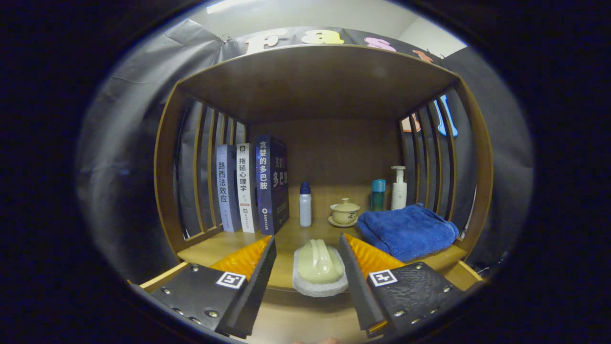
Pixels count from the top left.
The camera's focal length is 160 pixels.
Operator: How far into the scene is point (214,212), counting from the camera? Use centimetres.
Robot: 32.1 cm or so.
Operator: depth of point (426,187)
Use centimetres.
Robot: Its depth is about 31.8 cm.
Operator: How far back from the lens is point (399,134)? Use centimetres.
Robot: Looks like 44.8 cm.
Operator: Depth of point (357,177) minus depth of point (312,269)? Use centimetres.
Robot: That's about 32.7 cm.
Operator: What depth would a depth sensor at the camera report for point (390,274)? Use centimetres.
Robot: About 6.4 cm.
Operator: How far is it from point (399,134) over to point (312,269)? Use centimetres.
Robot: About 51.3 cm, straight-line.
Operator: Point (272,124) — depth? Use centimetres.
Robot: It's about 50.8 cm away.
